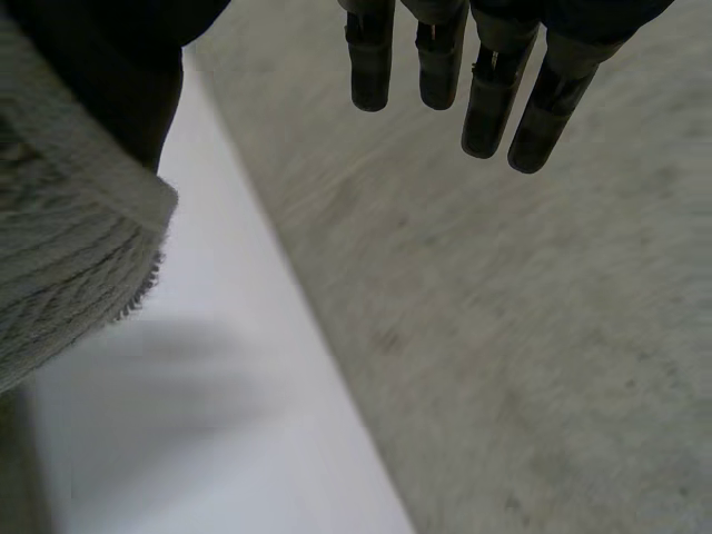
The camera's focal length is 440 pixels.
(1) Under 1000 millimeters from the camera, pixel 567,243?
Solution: yep
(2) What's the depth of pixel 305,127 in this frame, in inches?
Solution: 22.9 inches
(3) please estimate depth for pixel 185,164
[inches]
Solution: 18.5 inches
